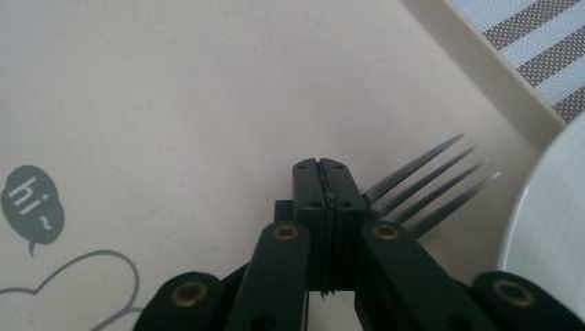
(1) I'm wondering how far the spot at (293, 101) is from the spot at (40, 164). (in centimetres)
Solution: 10.0 centimetres
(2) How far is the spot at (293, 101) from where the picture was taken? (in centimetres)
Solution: 12.4 centimetres
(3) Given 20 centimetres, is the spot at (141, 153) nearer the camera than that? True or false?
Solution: true
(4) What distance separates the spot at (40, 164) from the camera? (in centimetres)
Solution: 11.3 centimetres
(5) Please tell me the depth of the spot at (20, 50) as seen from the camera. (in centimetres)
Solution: 12.6 centimetres
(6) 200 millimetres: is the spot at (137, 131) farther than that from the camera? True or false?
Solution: false
